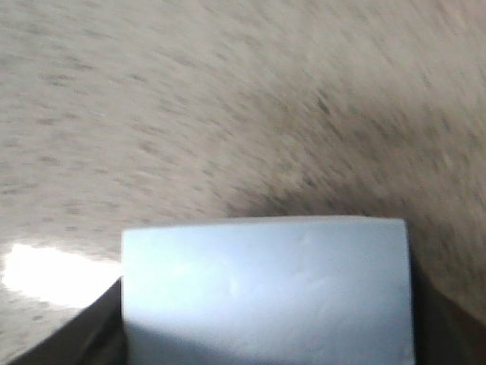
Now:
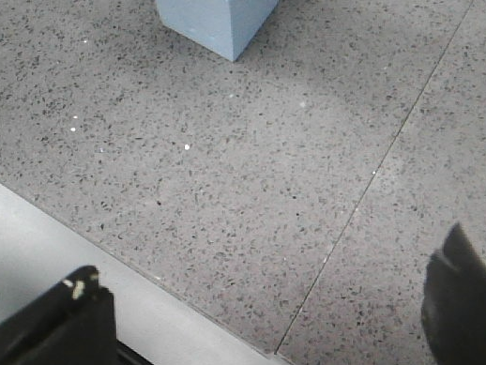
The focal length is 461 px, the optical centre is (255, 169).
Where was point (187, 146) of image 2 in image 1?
out of view
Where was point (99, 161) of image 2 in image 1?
out of view
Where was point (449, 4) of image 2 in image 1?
[287, 23]
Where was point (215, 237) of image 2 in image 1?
out of view
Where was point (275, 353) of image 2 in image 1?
out of view
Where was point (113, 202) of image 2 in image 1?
out of view
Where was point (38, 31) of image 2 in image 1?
out of view
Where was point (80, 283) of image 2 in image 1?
on the gripper
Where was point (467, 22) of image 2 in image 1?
[321, 51]
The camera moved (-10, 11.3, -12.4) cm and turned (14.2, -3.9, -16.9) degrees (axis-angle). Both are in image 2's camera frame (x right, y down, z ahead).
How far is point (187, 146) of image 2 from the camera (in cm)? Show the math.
Match in image 1: out of view, so can't triangulate
Depth by eye ~ 29.0 cm
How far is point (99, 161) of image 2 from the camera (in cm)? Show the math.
Match in image 1: out of view, so can't triangulate
Depth by eye ~ 28.7 cm
